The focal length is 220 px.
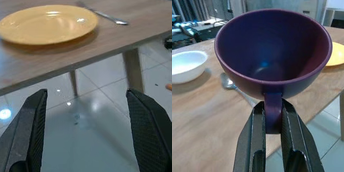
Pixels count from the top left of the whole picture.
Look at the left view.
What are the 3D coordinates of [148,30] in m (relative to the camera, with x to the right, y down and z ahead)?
(0.114, -0.102, 0.399)

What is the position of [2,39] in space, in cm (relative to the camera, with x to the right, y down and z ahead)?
(-15.6, -8.7, 38.0)

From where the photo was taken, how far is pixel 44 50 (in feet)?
1.14

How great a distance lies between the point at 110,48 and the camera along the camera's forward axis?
1.148 feet

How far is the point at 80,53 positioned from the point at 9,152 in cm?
27.9

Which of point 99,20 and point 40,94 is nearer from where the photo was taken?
point 40,94

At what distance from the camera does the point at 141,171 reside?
8.9cm

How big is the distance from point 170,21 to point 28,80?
0.30 metres

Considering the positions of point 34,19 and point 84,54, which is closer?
point 84,54

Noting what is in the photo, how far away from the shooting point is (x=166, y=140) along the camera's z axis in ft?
0.25

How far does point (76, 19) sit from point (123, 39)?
0.12m

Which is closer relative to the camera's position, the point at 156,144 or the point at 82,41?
the point at 156,144

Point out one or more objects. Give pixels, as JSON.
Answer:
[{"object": "plate", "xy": [47, 24]}]

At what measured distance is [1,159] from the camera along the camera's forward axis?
0.216 ft

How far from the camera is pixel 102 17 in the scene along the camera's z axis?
1.485 feet

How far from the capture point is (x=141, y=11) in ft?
1.55

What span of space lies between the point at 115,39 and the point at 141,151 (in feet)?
0.99

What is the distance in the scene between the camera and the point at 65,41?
35.7cm
